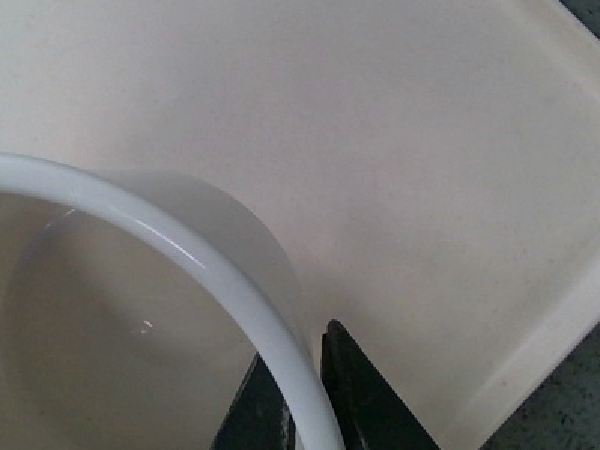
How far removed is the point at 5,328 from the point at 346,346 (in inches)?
4.20

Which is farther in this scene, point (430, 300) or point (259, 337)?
point (430, 300)

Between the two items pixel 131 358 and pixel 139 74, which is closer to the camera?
pixel 131 358

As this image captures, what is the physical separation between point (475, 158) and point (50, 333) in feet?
0.473

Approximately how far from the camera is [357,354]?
9.0 cm

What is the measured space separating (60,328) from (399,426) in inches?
4.65

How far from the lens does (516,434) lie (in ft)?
0.683

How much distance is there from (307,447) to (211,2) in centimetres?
16.2

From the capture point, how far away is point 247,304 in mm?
69

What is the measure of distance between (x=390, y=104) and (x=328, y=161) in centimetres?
2.8

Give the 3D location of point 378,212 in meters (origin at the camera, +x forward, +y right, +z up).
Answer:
(0.201, 0.026, 0.004)

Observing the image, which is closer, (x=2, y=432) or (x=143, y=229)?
(x=143, y=229)

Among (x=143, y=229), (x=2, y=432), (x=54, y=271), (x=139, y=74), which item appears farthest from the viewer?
(x=139, y=74)

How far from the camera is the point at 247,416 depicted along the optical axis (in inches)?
2.94

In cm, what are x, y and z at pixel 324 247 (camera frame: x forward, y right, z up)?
(19.9, 0.8, -0.7)

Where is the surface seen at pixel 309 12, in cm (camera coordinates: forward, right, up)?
(19.9, 0.3, 7.1)

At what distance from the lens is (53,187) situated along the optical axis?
0.066 metres

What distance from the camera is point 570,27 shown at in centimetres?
19.9

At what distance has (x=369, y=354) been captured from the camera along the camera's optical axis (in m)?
0.201

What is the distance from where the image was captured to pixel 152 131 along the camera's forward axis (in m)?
0.193

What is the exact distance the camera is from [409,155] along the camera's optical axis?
0.202 metres

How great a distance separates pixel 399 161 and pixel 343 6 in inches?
2.17

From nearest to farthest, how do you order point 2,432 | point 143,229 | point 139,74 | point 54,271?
point 143,229 → point 2,432 → point 54,271 → point 139,74
